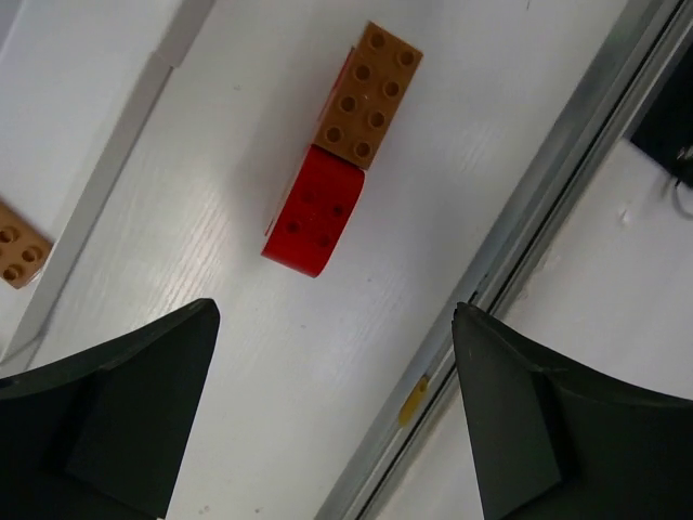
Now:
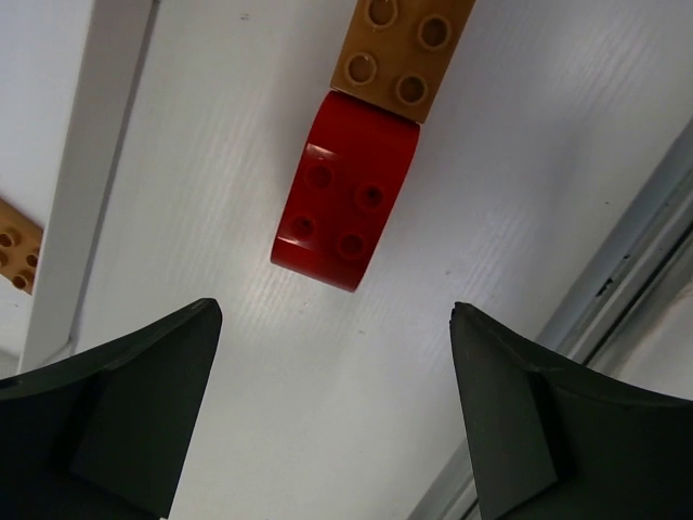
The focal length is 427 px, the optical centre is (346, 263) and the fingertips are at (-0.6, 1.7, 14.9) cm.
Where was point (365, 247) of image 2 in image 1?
[331, 243]
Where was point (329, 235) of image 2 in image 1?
[310, 233]
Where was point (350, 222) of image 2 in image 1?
[323, 226]
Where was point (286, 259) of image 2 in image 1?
[275, 252]
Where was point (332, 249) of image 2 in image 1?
[311, 242]
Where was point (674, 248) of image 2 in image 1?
[512, 272]
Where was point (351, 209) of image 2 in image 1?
[324, 218]
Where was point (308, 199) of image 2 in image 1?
[297, 210]
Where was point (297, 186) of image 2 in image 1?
[291, 201]
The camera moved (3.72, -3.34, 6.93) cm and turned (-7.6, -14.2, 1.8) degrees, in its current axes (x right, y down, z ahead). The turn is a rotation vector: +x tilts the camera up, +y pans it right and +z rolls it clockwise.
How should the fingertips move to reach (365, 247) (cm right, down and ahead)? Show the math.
In image 1: (331, 243)
Lens distortion: small
Without the rotation = (331, 243) rotated by (7.6, 14.2, -1.8) degrees = (437, 183)
Parallax in x = 437 - 365 = 72 px
Pixels from centre = 437 - 346 = 91 px
Depth = (focal length * move right - pixels from centre * move ahead) / parallax = (427 * 3.72 - 91 * 6.93) / 72 = (1588.44 - 630.63) / 72 = 957.81 / 72 = 13.3 cm
Right of the camera = (x - centre x) * depth / focal length = (365 - 346) * 13.3 / 427 = 0.6 cm
Down from the camera = (y - centre y) * depth / focal length = (247 - 263) * 13.3 / 427 = -0.5 cm
From the fingertips = (right, down, depth) - fingertips = (0.6, -0.5, 13.3) - (-0.6, 1.7, 14.9) = (1.2, -2.2, -1.6) cm
Between the fingers? no
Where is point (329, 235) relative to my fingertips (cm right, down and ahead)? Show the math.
In image 1: (310, 233)
Lens distortion: small
Without the rotation = (310, 233) rotated by (7.6, 14.2, -1.8) degrees = (415, 174)
Parallax in x = 415 - 329 = 86 px
Pixels from centre = 415 - 346 = 69 px
Depth = (focal length * move right - pixels from centre * move ahead) / parallax = (427 * 3.72 - 69 * 6.93) / 86 = (1588.44 - 478.17) / 86 = 1110.27 / 86 = 12.9 cm
Right of the camera = (x - centre x) * depth / focal length = (329 - 346) * 12.9 / 427 = -0.5 cm
Down from the camera = (y - centre y) * depth / focal length = (235 - 263) * 12.9 / 427 = -0.8 cm
From the fingertips = (right, down, depth) - fingertips = (-0.5, -0.8, 12.9) - (-0.6, 1.7, 14.9) = (0.1, -2.5, -2.0) cm
Between the fingers? no
